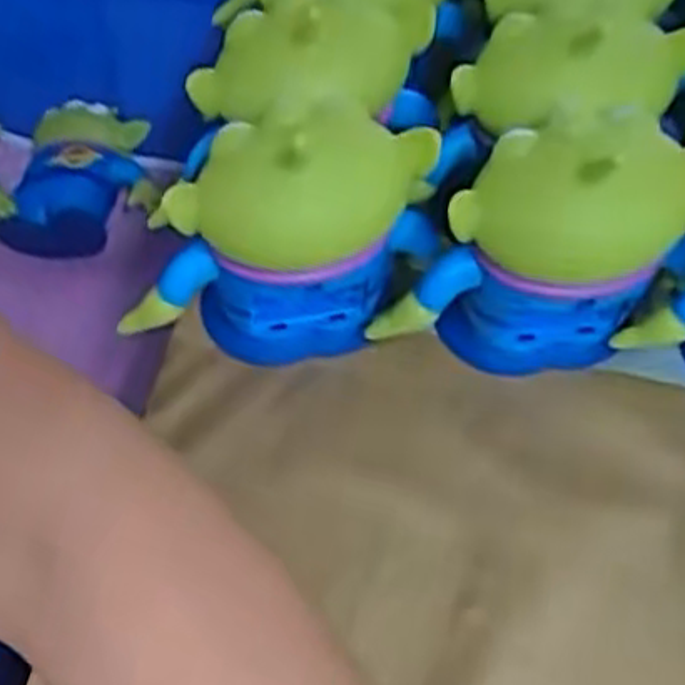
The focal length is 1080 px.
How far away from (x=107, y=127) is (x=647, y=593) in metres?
0.712

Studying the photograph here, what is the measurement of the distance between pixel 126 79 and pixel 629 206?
0.708m

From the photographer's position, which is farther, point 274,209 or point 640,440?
point 640,440

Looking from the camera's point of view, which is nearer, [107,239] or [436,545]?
[436,545]

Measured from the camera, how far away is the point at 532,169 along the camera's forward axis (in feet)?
1.459

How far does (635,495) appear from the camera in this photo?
476 millimetres

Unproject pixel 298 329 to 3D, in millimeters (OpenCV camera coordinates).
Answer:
(-22, -6, 525)

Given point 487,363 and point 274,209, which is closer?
point 274,209

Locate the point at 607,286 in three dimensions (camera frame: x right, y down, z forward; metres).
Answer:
(0.110, -0.023, 0.457)

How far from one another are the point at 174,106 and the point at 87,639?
2.640 ft

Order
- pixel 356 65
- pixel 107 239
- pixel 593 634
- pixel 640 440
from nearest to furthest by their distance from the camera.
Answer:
pixel 593 634 → pixel 640 440 → pixel 356 65 → pixel 107 239

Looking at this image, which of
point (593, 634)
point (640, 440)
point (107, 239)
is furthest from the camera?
point (107, 239)

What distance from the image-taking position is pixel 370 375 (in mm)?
526

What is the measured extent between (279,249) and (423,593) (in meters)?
0.156

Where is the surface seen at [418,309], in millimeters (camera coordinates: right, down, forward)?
(33, -14, 480)

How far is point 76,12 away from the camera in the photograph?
1065 millimetres

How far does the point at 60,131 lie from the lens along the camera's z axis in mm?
1009

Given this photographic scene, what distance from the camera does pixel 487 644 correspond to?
42.9 cm

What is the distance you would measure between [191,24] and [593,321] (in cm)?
61.7

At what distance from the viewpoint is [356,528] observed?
1.549 ft

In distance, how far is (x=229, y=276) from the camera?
19.06 inches

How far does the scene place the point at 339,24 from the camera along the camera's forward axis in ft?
1.971

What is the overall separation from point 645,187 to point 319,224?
0.128 m
